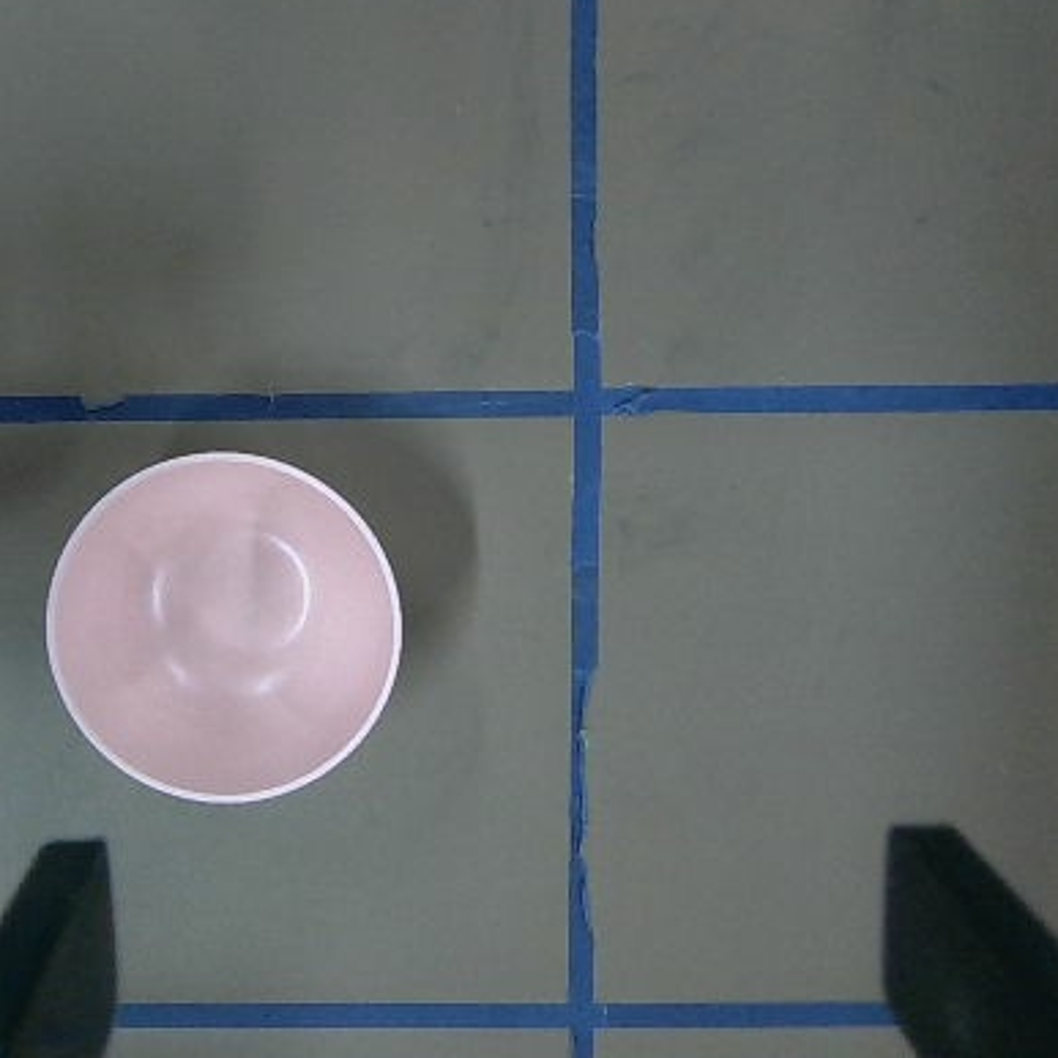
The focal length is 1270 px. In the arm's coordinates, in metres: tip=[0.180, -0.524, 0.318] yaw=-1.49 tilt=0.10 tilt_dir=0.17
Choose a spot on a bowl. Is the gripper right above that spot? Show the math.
Bowl: pixel (222, 613)
Going straight down, the gripper lands at: (445, 556)
Gap right in the image ≈ -0.084 m
Gap up in the image ≈ -0.019 m
Image right, in the arm's axes = (cos(yaw), sin(yaw)) = (cos(-1.49), sin(-1.49)) = (0.081, -0.997)
Image up, in the arm's axes = (-sin(yaw), cos(yaw)) = (0.997, 0.081)
Move = gap right · image right + gap up · image up = -0.084 · (0.081, -0.997) + (-0.019) · (0.997, 0.081) = (-0.026, 0.082) m
Goal = tip + move = (0.180, -0.524) + (-0.026, 0.082) = (0.154, -0.442) m
Length of the move = √((-0.026)² + 0.082²) = 0.086 m
Lined up (within 0.02 m)? 0.086 ≥ 0.02, so no
